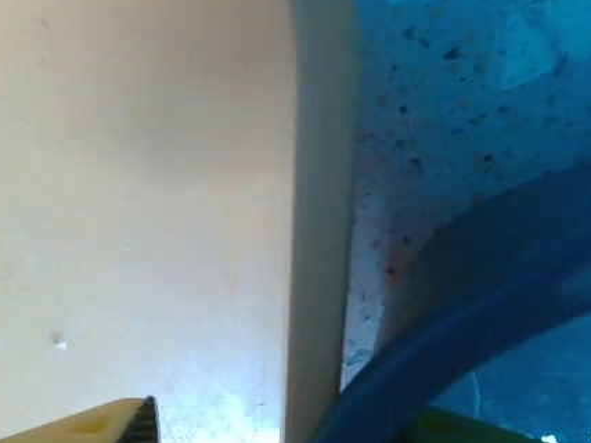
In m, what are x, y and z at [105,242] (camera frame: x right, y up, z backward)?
(-0.047, -0.005, -0.132)

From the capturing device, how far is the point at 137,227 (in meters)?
0.129

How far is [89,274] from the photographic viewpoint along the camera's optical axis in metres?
0.136

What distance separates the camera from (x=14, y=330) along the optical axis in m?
0.147

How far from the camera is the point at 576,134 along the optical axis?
0.105 metres

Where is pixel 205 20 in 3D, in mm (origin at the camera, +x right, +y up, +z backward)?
(-19, 41, -110)

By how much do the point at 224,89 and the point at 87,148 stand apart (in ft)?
0.124

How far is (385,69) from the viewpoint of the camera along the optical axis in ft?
0.355

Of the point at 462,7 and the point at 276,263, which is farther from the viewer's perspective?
the point at 276,263

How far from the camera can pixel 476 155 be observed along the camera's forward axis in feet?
0.359

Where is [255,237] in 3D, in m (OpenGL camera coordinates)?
(-0.009, -0.004, -0.122)

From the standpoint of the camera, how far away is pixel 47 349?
0.147 m

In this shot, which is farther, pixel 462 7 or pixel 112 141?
pixel 112 141

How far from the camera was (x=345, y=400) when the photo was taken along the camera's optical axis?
6.8 cm

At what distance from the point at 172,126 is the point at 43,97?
0.110 feet

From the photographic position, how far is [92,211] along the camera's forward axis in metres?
0.130

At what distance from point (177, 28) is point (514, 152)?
72 millimetres

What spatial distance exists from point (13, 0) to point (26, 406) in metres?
0.113

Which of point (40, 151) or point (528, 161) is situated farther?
point (40, 151)

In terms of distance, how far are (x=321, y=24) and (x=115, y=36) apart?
0.148 feet

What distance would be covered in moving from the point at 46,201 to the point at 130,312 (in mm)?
35
